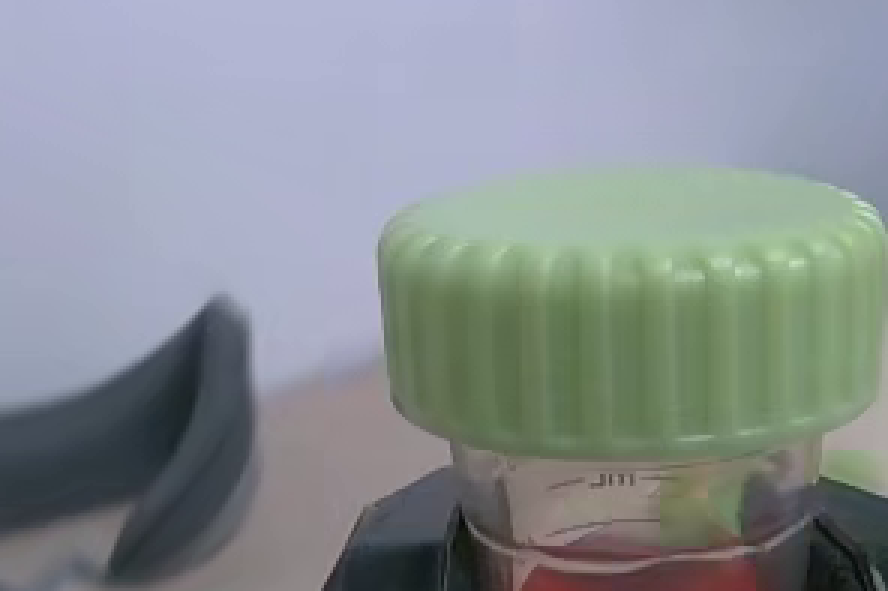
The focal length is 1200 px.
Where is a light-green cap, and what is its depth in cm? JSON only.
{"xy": [631, 313], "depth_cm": 6.4}
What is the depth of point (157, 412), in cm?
51.3
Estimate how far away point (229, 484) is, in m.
0.466
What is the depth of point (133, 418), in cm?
51.1
